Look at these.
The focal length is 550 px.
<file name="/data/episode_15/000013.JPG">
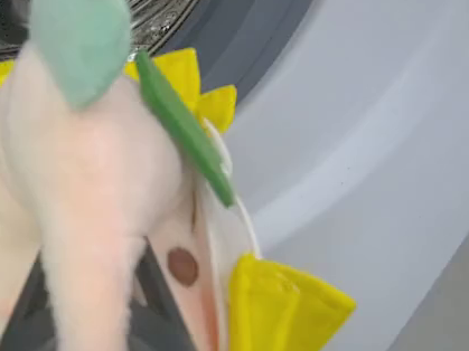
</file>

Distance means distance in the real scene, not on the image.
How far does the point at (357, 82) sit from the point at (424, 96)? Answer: I get 3.3 cm.
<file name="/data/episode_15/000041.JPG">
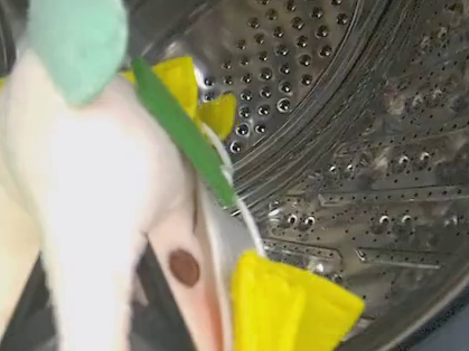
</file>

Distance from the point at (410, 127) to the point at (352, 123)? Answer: ~5.0 cm
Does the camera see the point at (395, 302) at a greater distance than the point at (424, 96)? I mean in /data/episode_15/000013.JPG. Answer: Yes
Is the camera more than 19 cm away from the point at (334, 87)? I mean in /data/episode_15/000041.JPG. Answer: Yes
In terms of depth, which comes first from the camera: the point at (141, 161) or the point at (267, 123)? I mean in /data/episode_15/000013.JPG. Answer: Going with the point at (141, 161).
